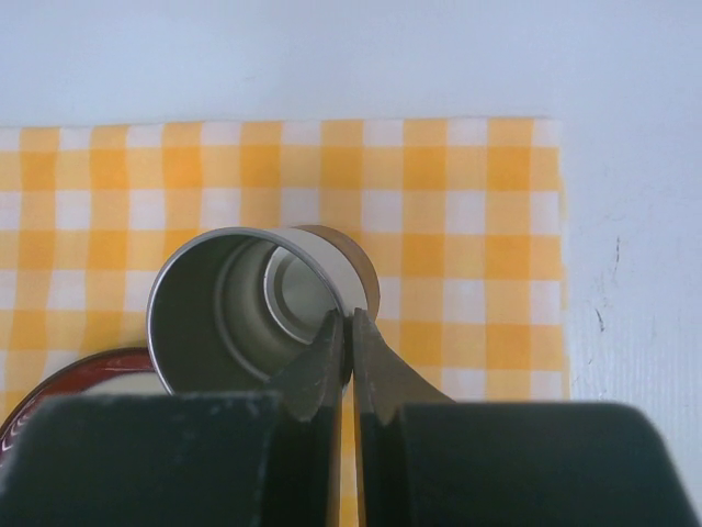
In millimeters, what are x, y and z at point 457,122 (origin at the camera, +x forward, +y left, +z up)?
(255, -63, 88)

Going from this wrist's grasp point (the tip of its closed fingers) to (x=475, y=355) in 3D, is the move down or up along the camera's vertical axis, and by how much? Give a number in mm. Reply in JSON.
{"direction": "down", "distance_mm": 32}

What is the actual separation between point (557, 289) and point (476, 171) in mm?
83

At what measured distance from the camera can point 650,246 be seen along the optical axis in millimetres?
246

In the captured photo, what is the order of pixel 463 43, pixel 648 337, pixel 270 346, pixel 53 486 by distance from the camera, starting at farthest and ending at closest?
pixel 463 43 → pixel 648 337 → pixel 270 346 → pixel 53 486

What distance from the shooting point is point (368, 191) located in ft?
0.851

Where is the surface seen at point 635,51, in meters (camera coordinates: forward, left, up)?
(0.254, -0.170, 0.131)

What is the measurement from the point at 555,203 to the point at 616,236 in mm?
41

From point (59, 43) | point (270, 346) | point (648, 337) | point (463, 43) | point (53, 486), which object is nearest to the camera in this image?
point (53, 486)

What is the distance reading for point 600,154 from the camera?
252 millimetres

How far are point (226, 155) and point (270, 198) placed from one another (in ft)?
0.129

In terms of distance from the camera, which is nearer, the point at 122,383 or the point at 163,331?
the point at 163,331

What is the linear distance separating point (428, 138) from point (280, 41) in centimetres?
11.6

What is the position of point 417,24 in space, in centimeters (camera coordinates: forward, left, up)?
(26.7, -4.1, 15.3)

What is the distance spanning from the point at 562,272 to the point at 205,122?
236 mm

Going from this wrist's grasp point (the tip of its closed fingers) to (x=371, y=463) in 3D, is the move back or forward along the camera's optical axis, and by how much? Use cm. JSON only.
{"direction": "back", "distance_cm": 9.9}

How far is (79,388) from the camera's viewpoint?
255 mm

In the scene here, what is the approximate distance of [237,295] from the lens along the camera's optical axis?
0.638ft

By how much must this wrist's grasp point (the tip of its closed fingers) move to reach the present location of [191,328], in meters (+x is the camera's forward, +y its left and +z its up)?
(0.021, 0.063, -0.006)

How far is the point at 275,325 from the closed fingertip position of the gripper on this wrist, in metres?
0.069

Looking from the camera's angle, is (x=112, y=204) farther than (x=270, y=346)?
Yes

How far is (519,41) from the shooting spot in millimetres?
260

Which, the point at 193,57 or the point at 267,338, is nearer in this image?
the point at 267,338

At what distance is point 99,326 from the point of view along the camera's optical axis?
10.62 inches

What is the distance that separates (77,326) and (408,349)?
0.210 metres

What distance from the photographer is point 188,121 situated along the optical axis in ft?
0.904

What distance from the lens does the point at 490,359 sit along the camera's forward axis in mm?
247
